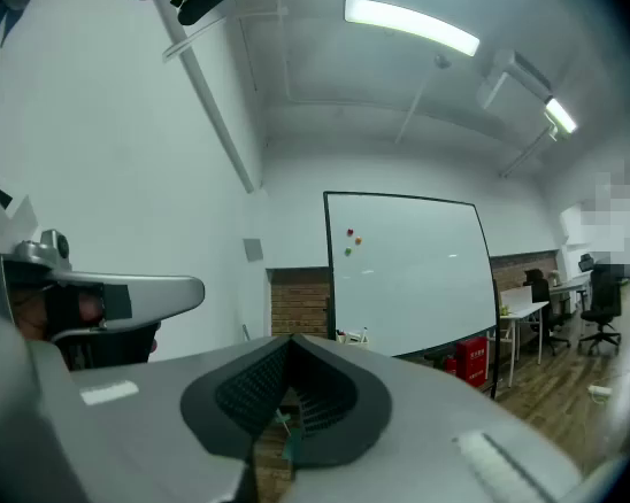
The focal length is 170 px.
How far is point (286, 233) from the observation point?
1598mm

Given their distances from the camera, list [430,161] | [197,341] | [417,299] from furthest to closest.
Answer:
[430,161] > [417,299] > [197,341]

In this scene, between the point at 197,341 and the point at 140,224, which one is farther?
the point at 197,341

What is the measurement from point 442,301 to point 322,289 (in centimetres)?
101.1

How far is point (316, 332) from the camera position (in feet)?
4.917

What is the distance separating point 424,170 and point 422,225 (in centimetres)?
151.6

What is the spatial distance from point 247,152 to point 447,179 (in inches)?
94.63

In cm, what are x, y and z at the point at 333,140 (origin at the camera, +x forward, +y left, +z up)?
(196.8, -25.8, 139.0)

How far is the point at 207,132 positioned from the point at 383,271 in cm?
124.8

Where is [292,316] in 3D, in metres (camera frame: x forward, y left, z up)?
(1.529, 0.200, -0.599)

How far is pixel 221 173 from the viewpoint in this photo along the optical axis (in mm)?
990

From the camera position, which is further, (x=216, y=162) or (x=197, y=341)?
(x=216, y=162)

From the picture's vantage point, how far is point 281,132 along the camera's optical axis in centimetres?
189.8

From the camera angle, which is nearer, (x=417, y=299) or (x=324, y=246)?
(x=417, y=299)

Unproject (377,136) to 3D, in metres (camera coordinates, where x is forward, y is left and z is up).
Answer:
(2.020, -0.857, 1.529)

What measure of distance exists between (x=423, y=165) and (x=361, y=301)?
83.84 inches

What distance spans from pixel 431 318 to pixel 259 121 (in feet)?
7.393

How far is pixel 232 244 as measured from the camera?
115.6cm

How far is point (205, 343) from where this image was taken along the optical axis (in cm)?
72.1

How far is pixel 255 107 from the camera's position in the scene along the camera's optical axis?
4.603 feet

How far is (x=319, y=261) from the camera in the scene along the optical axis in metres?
1.570

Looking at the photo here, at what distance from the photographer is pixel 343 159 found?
188.0 cm

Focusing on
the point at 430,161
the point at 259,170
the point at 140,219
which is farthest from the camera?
the point at 430,161
